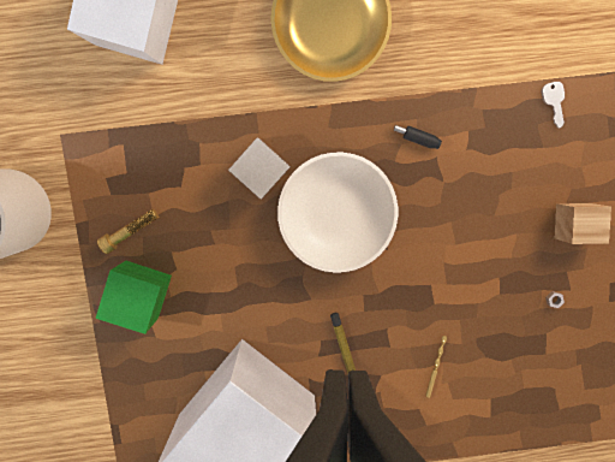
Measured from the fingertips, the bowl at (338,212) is 31.8 cm away.
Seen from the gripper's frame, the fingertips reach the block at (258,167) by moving 5.8 cm left, 5.4 cm up and 28.5 cm forward.
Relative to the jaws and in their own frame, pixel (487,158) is 14.0 cm right, 6.0 cm up and 33.1 cm forward.
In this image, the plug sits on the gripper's right.
